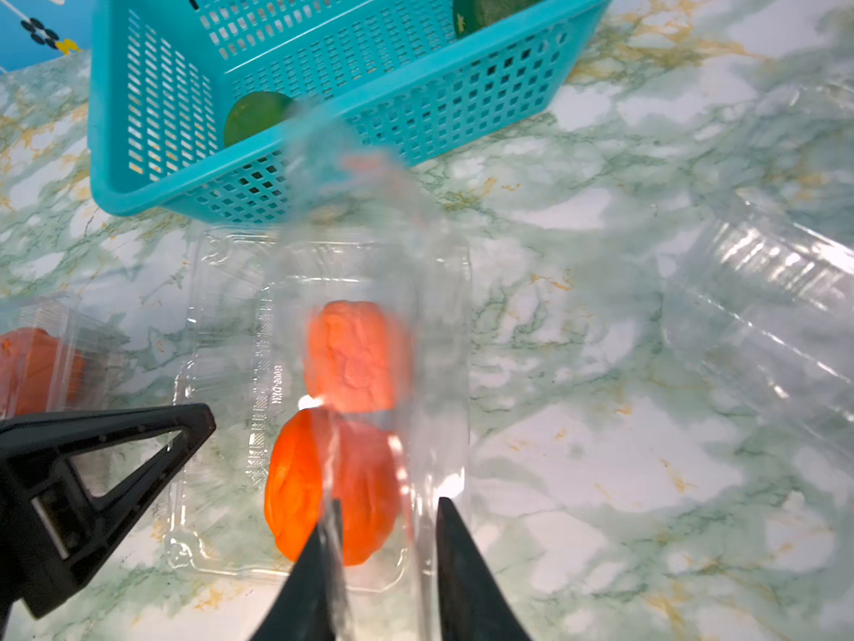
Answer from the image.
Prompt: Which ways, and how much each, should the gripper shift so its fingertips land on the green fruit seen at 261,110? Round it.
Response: 4 inches to the left, then 4 inches up, then 9 inches forward.

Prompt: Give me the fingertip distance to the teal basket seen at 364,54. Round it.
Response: 15 inches.

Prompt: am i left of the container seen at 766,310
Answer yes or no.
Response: Yes.

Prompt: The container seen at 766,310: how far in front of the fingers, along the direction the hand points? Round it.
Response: 5 inches.

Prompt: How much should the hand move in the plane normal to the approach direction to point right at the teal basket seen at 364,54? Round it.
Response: 1 inch to the left, then 6 inches up.

